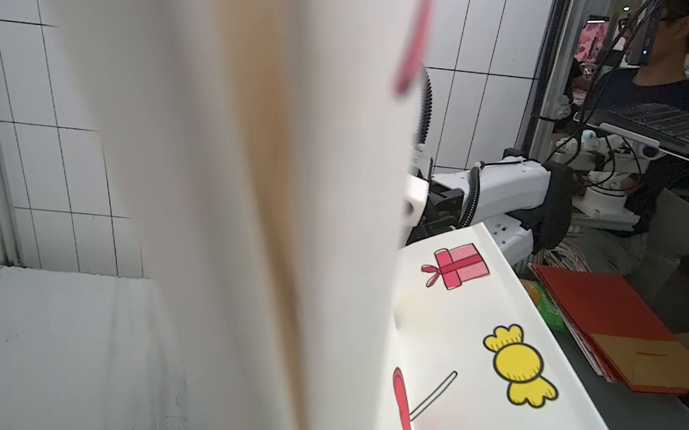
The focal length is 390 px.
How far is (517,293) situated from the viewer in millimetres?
241

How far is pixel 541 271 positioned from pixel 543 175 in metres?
0.38

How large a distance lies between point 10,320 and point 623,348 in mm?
1010

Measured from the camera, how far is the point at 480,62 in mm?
680

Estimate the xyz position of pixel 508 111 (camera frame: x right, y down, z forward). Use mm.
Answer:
(286, -172, 715)

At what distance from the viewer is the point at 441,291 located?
26.0cm

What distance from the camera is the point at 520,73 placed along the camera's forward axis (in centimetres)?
69.2

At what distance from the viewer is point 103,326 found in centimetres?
62.3

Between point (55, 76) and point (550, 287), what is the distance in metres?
0.99

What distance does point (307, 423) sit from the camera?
67mm

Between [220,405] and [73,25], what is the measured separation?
5.6 cm

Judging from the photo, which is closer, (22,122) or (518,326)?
(518,326)

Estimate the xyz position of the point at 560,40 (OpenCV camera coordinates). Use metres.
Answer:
(0.347, -0.267, 0.661)

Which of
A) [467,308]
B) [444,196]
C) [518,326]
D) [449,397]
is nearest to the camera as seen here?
[449,397]

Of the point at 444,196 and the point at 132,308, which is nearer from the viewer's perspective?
the point at 444,196

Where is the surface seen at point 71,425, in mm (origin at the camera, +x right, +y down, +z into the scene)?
(-340, 245, 473)

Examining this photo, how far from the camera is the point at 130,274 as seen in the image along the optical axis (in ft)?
2.61

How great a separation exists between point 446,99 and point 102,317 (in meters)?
0.68

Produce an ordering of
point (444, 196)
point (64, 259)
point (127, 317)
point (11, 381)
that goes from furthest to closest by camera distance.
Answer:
point (64, 259) → point (127, 317) → point (11, 381) → point (444, 196)

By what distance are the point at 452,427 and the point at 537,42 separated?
663 millimetres

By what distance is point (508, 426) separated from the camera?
18.0 centimetres

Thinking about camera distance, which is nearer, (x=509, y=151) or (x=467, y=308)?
(x=467, y=308)

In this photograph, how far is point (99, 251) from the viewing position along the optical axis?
77.1cm
